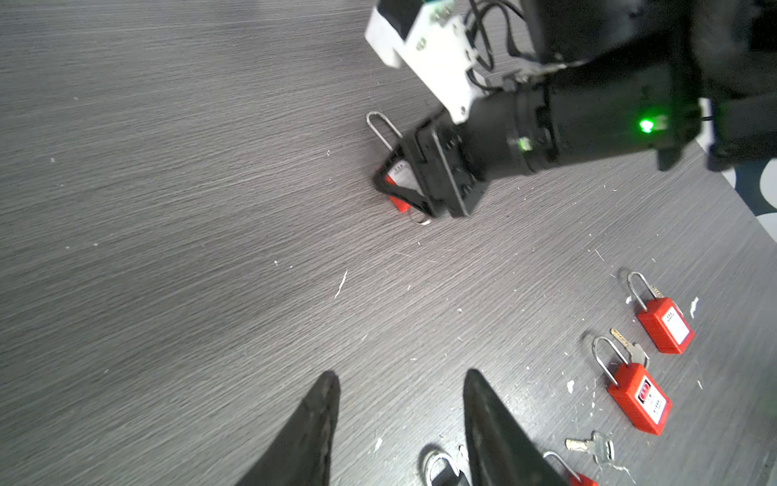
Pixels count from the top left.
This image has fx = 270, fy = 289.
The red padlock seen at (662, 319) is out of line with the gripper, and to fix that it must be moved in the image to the left.
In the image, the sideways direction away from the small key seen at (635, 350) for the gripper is left.
